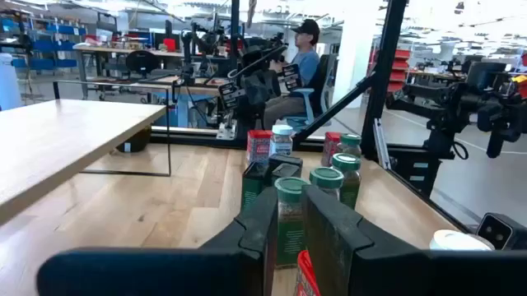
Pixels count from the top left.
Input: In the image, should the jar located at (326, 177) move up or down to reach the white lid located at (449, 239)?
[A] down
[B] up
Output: A
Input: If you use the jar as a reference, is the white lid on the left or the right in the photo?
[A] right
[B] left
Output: A
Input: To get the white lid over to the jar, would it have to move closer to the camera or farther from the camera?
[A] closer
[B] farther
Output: B
